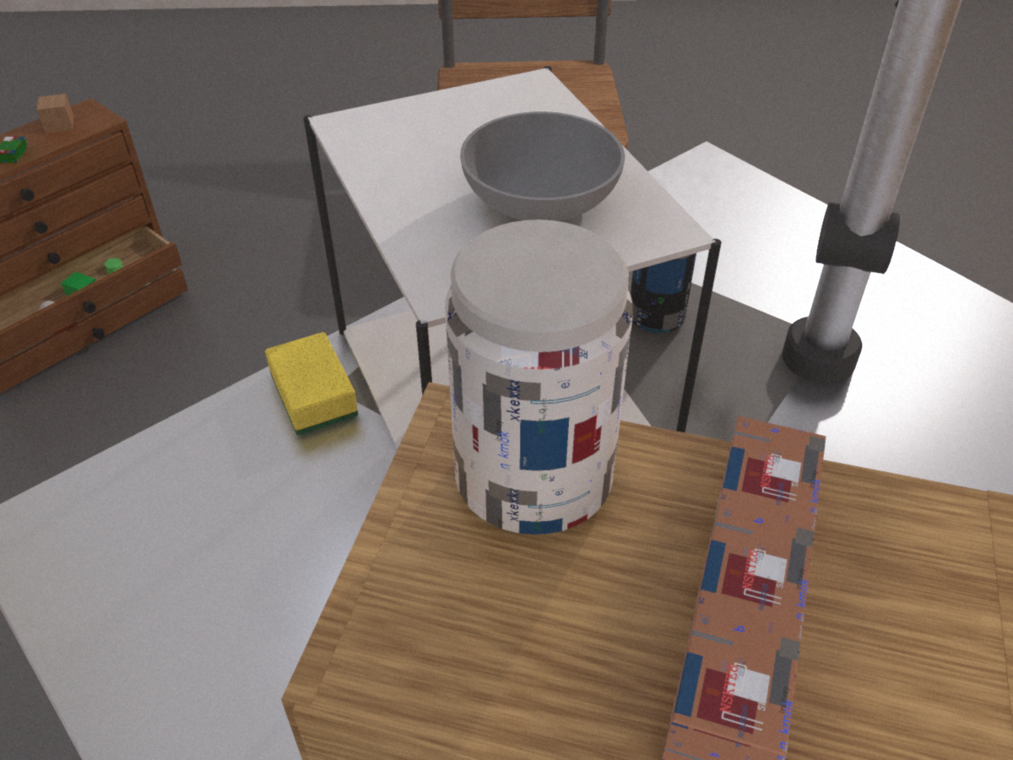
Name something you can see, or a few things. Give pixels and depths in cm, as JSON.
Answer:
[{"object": "box", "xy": [750, 600], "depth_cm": 42.4}, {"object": "sponge", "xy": [311, 382], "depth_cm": 93.6}]

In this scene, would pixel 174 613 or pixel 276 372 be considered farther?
pixel 276 372

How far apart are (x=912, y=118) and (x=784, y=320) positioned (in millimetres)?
305

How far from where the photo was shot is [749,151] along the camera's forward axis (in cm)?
300.0

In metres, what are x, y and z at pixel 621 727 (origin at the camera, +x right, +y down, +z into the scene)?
(0.051, 0.154, 0.424)

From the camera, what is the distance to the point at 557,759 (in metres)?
0.414

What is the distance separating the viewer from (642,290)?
3.281 feet

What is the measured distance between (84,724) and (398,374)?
426mm

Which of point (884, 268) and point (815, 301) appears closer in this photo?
point (884, 268)

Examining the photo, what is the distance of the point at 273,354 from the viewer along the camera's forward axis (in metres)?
0.965

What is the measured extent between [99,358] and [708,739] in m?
2.237

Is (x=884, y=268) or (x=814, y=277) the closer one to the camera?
(x=884, y=268)

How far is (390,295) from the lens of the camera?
2.504 m

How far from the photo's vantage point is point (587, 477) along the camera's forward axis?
0.472 m

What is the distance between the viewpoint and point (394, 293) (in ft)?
8.240

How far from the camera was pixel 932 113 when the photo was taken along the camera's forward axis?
3.164 meters

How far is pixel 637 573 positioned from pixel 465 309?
0.167m

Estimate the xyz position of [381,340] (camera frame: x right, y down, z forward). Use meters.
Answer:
(-0.133, -0.042, 1.021)
